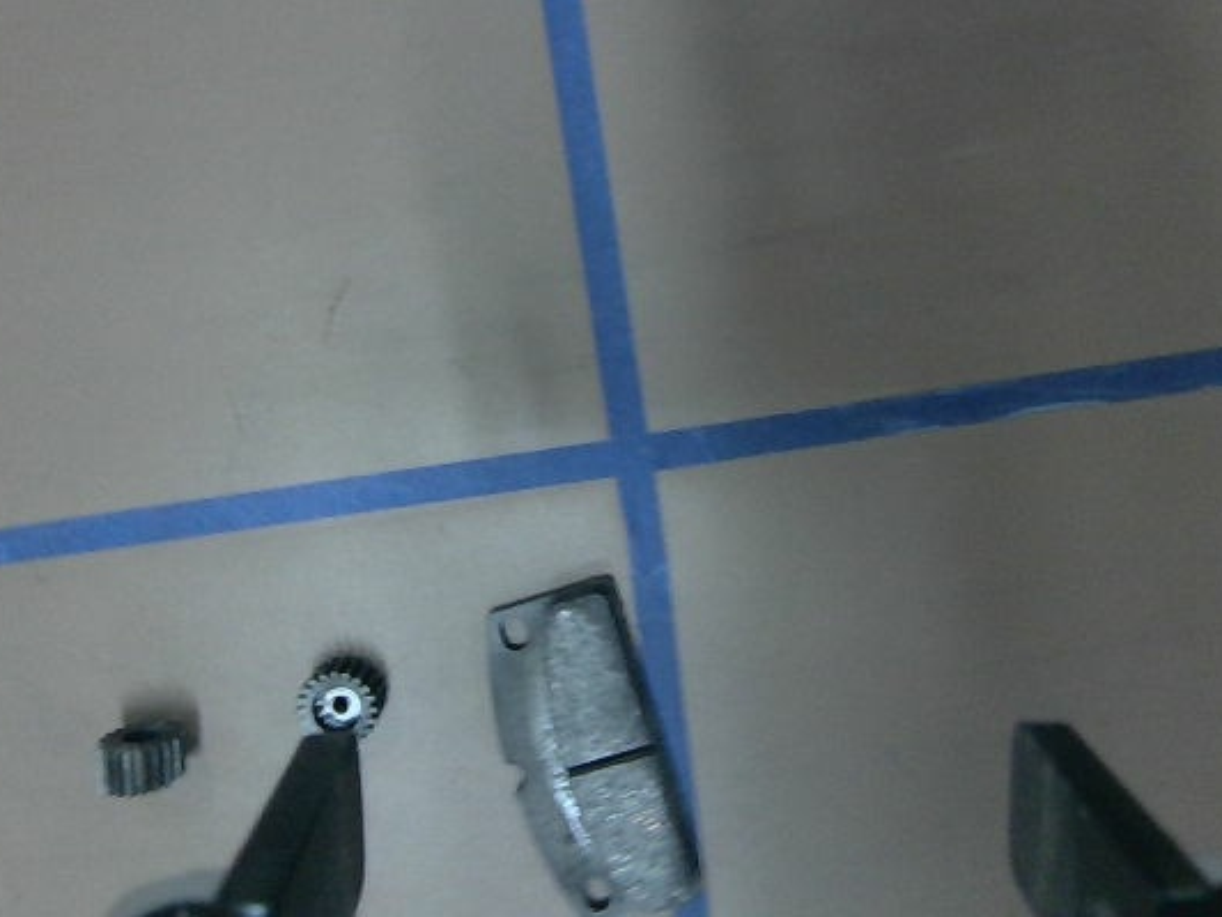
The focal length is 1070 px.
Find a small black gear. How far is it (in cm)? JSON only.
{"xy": [143, 757], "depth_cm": 27.3}
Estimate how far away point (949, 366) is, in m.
0.273
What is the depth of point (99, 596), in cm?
28.7
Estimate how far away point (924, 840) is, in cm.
28.7
